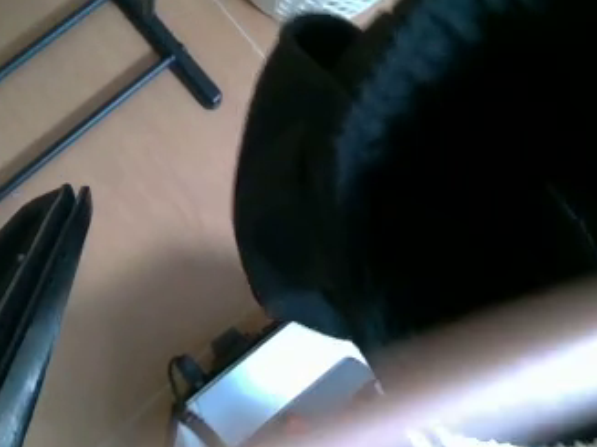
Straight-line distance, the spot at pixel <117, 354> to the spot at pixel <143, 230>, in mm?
Somewhere around 233 mm.
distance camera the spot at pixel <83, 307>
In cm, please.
106.2 cm.
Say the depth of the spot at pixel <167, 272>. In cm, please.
110.5 cm.
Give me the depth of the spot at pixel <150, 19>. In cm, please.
About 109.9 cm from the camera.
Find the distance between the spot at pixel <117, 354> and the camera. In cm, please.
Somewhere near 107.0 cm.
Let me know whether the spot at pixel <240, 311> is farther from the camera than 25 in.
yes
